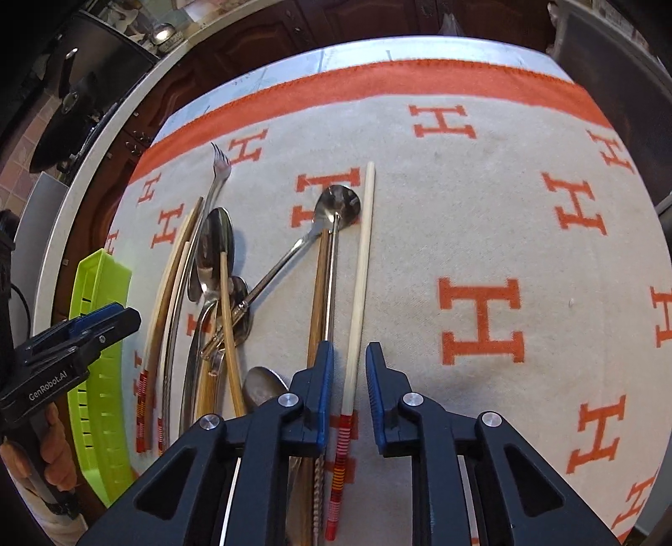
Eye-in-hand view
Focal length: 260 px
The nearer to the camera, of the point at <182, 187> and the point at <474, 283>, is the point at <474, 283>.
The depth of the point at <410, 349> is 126 mm.
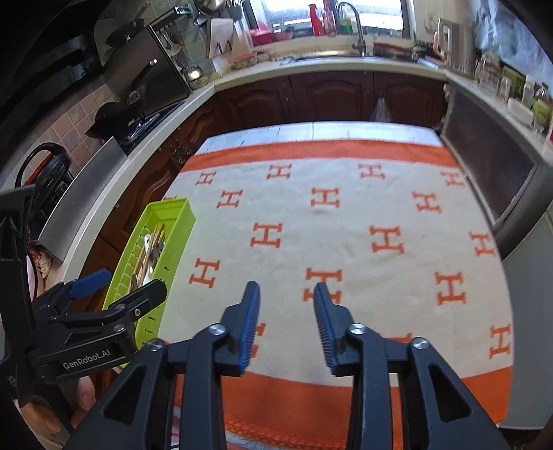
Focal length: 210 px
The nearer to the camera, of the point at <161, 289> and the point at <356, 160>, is the point at <161, 289>.
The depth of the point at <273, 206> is 347 mm.
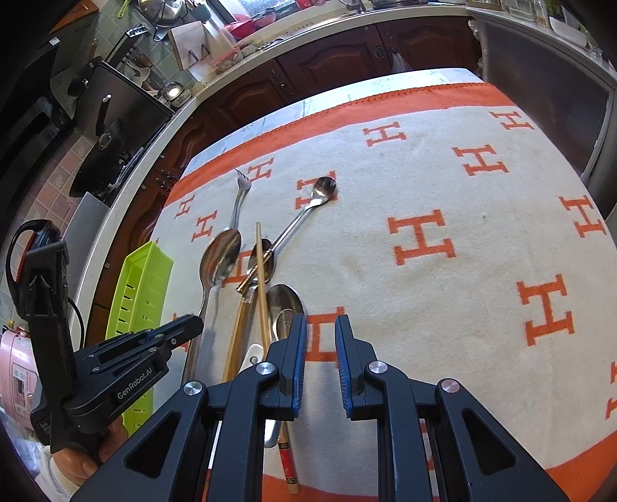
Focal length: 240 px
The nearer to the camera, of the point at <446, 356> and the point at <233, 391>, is the point at <233, 391>.
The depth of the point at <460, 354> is 123 mm.
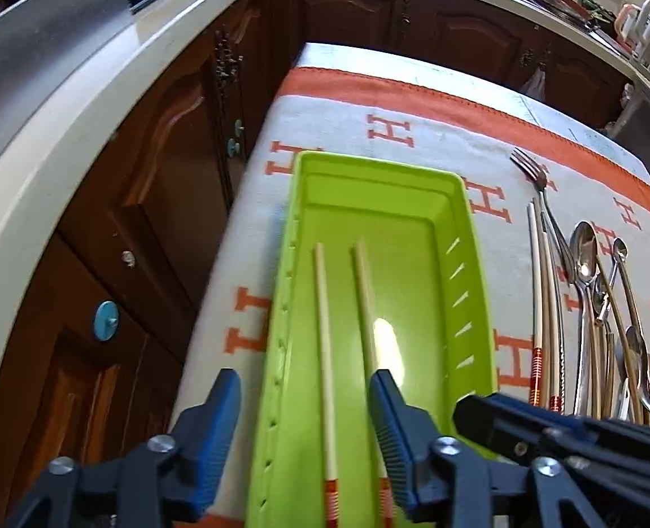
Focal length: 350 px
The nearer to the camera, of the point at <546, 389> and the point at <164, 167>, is the point at <546, 389>.
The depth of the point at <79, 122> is 171 mm.
